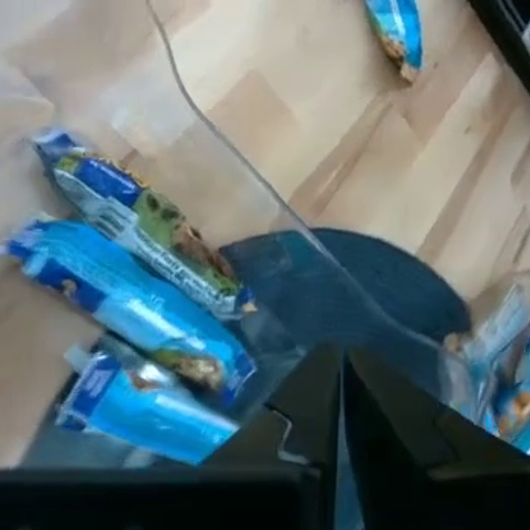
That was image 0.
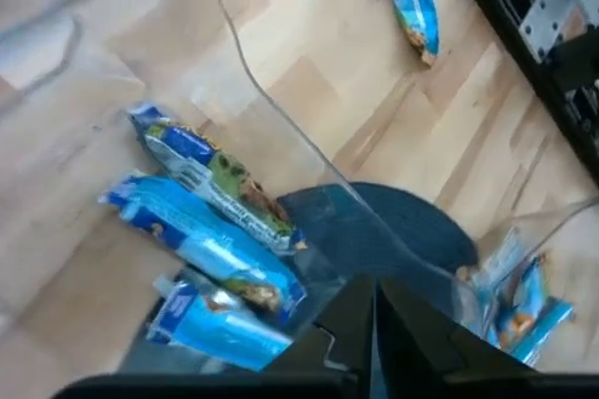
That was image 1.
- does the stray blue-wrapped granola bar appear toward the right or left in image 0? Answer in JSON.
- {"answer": "left"}
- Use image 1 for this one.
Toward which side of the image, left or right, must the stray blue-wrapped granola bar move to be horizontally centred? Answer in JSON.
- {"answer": "right"}
